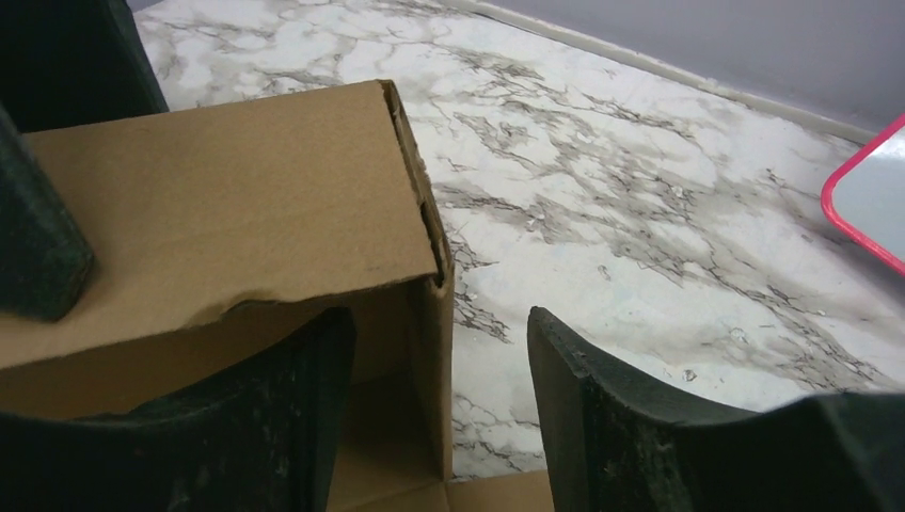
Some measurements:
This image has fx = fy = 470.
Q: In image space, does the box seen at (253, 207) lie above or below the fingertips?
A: above
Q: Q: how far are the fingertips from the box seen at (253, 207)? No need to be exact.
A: ~8 centimeters
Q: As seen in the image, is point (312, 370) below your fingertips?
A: yes
